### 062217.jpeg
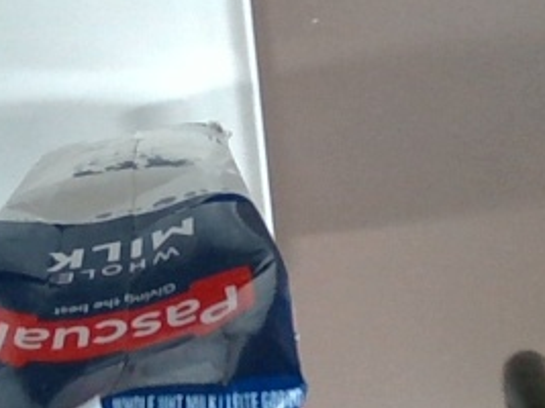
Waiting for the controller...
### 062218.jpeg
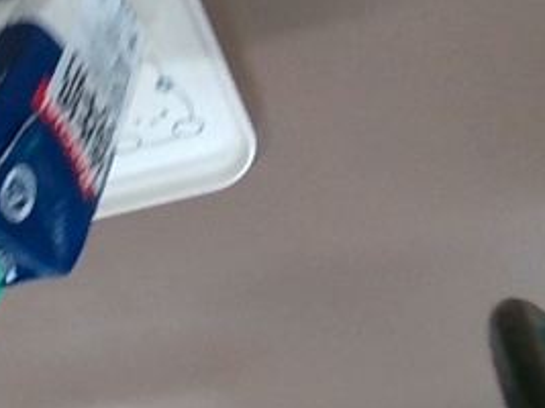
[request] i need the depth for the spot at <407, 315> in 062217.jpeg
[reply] 0.430 meters, roughly.
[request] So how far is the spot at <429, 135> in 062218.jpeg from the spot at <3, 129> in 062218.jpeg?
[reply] Best guess: 0.286 meters.
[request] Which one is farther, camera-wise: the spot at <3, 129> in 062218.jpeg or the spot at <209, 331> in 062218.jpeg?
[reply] The spot at <209, 331> in 062218.jpeg sits farther back.
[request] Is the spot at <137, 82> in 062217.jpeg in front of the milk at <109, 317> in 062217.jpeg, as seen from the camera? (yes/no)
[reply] No
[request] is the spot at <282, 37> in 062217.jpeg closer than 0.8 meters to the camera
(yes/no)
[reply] Yes
